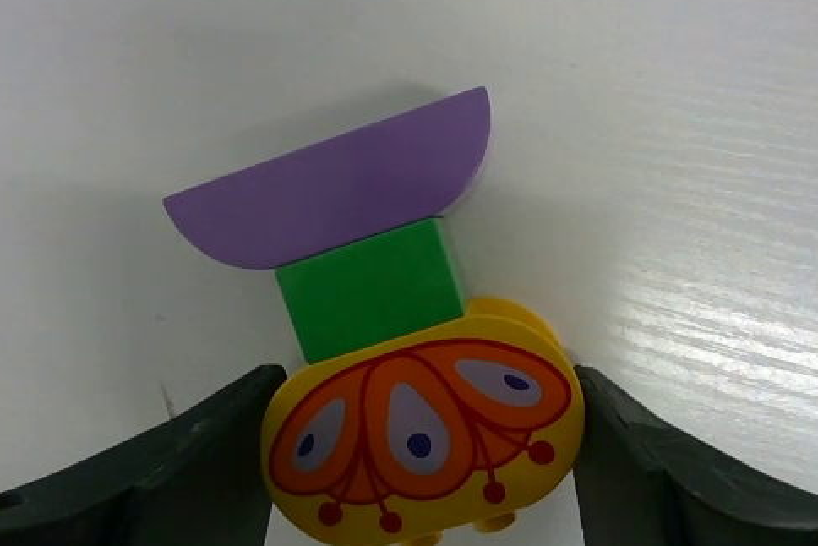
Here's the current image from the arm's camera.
[request] Set the gripper width for the smaller green brick at (x=386, y=286): how wide is it? I need it in mm.
[reply] 18
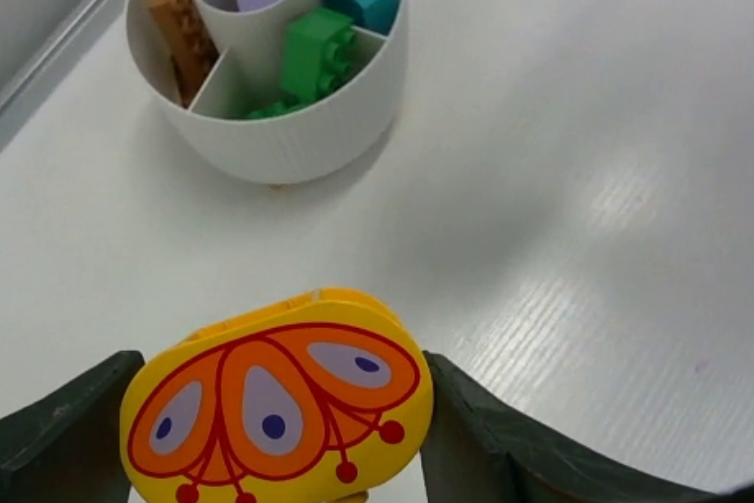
[request] Set the gripper width for the green lego at (x=320, y=38): how wide is it? I need it in mm.
[reply] 34
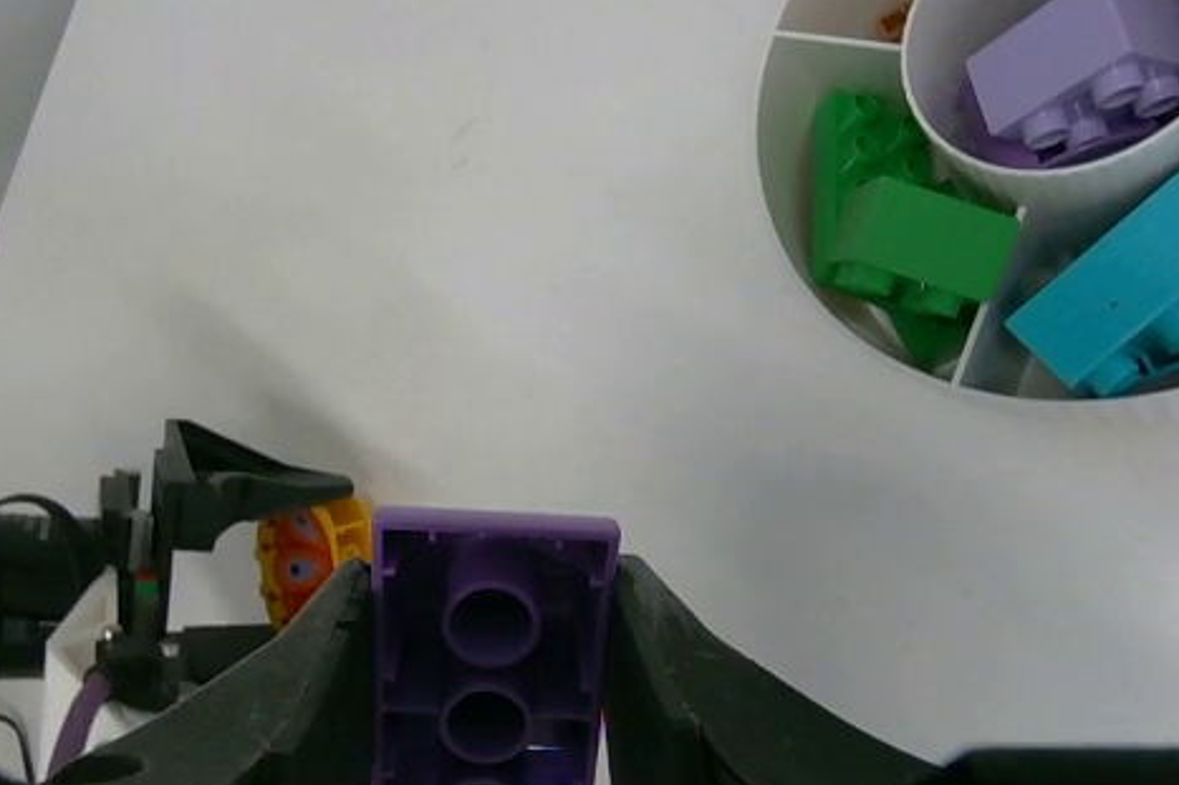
[request] Set the gripper width for the green brick at (x=927, y=253): how wide is it? I need it in mm.
[reply] 37
